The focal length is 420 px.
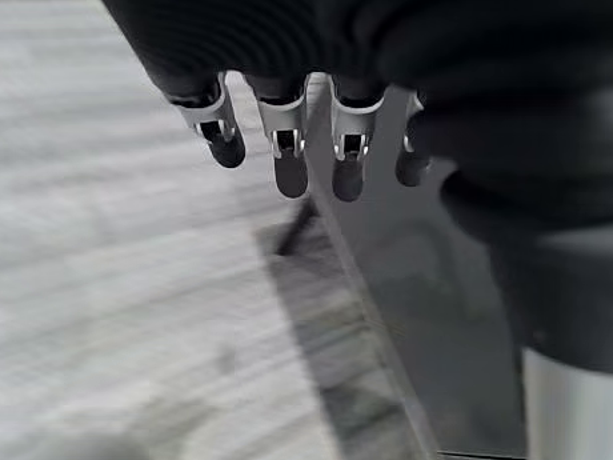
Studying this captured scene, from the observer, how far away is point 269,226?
685mm

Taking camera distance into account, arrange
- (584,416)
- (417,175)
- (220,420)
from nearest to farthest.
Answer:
(584,416) → (417,175) → (220,420)

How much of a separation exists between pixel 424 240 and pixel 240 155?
0.836 ft

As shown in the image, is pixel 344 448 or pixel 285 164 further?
pixel 344 448

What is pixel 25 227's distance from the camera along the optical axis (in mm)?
579

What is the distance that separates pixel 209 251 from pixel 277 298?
0.126m

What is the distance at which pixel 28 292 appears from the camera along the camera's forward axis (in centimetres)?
55.0

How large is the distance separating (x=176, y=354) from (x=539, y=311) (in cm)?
56.6

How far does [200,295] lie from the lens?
1.995 ft

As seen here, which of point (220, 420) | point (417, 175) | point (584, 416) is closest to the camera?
point (584, 416)

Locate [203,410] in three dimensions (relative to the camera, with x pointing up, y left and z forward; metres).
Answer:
(-0.240, 0.137, 0.550)

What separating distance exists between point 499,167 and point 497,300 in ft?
0.975

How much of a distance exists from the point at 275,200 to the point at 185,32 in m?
0.629

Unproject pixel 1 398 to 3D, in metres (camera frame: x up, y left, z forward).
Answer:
(-0.199, 0.359, 0.499)

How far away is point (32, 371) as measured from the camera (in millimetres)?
518

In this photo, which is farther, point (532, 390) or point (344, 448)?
point (344, 448)

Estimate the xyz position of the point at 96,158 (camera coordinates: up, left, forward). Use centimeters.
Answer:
(10.8, 31.7, 64.4)

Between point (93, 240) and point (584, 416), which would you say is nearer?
point (584, 416)

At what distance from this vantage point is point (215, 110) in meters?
0.142

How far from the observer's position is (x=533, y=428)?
8.8 cm

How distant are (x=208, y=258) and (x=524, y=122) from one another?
0.609 m

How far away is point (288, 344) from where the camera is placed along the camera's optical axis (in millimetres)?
617

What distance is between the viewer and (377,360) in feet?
2.138
